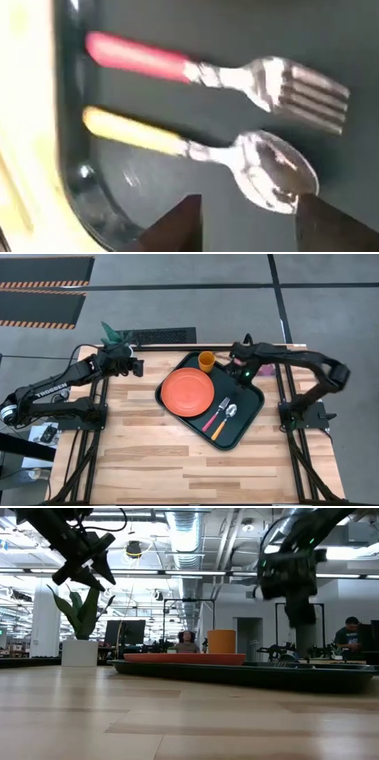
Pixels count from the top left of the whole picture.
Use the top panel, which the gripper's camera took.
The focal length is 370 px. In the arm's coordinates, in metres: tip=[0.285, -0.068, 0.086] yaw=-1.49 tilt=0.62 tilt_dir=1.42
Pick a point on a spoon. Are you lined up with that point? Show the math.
Spoon: at (201, 151)
Spot straight below the gripper: (341, 149)
Error right in the picture ≈ -0.086 m
Error up in the picture ≈ -0.012 m
Picture right, in the arm's axes = (cos(yaw), sin(yaw)) = (cos(-1.49), sin(-1.49)) = (0.081, -0.997)
Picture up, in the arm's axes = (-sin(yaw), cos(yaw)) = (0.997, 0.081)
Move = error right · picture right + error up · picture up = -0.086 · (0.081, -0.997) + (-0.012) · (0.997, 0.081) = (-0.019, 0.085) m
Goal = tip + move = (0.285, -0.068) + (-0.019, 0.085) = (0.266, 0.017) m
Length of the move = √((-0.019)² + 0.085²) = 0.087 m
Lined up (within 0.02 m)? 0.087 ≥ 0.02, so no
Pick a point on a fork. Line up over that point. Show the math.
Fork: at (222, 72)
Spot straight below the gripper: (341, 149)
Error right in the picture ≈ -0.067 m
Error up in the picture ≈ 0.038 m
Picture right, in the arm's axes = (cos(yaw), sin(yaw)) = (cos(-1.49), sin(-1.49)) = (0.081, -0.997)
Picture up, in the arm's axes = (-sin(yaw), cos(yaw)) = (0.997, 0.081)
Move = error right · picture right + error up · picture up = -0.067 · (0.081, -0.997) + 0.038 · (0.997, 0.081) = (0.032, 0.070) m
Goal = tip + move = (0.285, -0.068) + (0.032, 0.070) = (0.317, 0.002) m
Length of the move = √(0.032² + 0.070²) = 0.077 m
Lined up before the move (within 0.02 m)? 0.077 ≥ 0.02, so no
